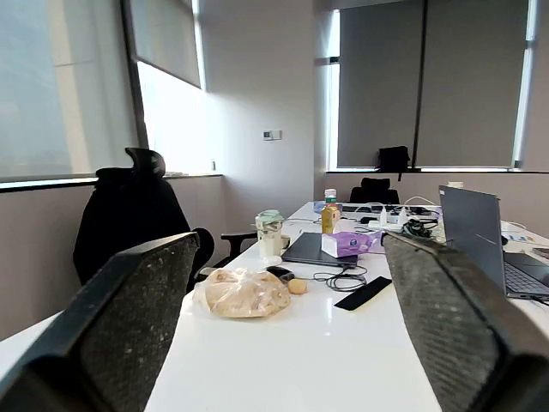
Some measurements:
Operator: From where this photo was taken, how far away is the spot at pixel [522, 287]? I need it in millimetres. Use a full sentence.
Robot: From the lens, the spot at pixel [522, 287] is about 681 mm away.
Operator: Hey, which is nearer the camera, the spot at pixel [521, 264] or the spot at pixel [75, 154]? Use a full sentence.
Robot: Of the spot at pixel [521, 264] and the spot at pixel [75, 154], the camera is closer to the spot at pixel [521, 264].
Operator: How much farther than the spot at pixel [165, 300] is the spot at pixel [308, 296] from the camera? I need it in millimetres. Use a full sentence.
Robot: The distance from the camera to the spot at pixel [308, 296] minus the distance to the spot at pixel [165, 300] comes out to 524 mm.
